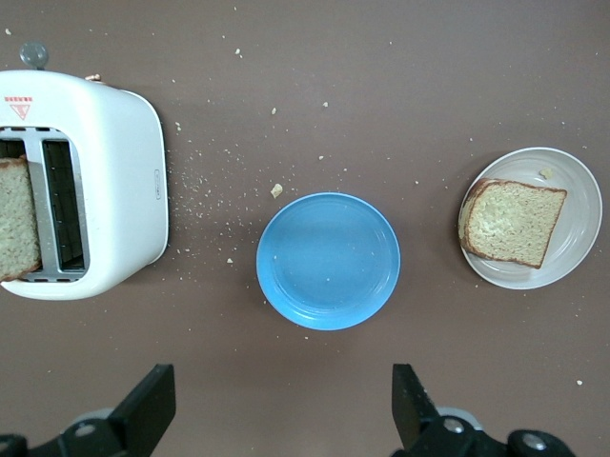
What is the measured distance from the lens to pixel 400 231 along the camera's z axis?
524 millimetres

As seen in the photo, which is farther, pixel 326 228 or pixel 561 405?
pixel 561 405

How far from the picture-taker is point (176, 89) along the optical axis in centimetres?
48.0

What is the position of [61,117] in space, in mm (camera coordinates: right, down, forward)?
(-223, -104, 331)

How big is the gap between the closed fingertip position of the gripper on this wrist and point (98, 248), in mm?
278

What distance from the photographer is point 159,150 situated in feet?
1.54

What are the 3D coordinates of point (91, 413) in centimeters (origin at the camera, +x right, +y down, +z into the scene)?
(-34.5, 28.8, 58.1)

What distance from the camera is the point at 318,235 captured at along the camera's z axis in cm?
51.8

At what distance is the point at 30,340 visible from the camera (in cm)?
55.3

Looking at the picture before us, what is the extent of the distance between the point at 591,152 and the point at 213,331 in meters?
0.59

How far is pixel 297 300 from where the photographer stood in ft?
1.76

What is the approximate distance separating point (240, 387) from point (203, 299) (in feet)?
0.51

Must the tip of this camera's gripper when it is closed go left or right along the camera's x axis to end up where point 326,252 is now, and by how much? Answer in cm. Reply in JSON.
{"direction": "right", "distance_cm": 3.6}

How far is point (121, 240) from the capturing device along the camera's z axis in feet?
1.24

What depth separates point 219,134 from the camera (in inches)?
19.40

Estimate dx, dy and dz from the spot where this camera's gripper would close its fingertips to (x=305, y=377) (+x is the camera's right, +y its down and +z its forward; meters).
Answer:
(0.006, 0.163, 0.407)

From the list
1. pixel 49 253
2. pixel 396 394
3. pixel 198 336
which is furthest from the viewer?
pixel 198 336

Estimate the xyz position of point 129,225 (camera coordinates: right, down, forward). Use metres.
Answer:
(-0.189, -0.008, 0.388)

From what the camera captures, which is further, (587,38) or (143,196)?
(587,38)

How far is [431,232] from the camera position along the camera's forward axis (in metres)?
0.53

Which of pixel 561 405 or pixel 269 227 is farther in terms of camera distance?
pixel 561 405

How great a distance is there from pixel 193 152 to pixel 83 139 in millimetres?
171

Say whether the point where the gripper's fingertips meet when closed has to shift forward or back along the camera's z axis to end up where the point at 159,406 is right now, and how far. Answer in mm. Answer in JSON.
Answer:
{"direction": "back", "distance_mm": 30}

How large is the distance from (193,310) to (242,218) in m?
0.16

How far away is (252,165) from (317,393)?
14.36 inches

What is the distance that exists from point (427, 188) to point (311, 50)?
0.784ft

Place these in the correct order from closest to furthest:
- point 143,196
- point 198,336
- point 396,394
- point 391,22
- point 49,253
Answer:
point 396,394 < point 49,253 < point 143,196 < point 391,22 < point 198,336
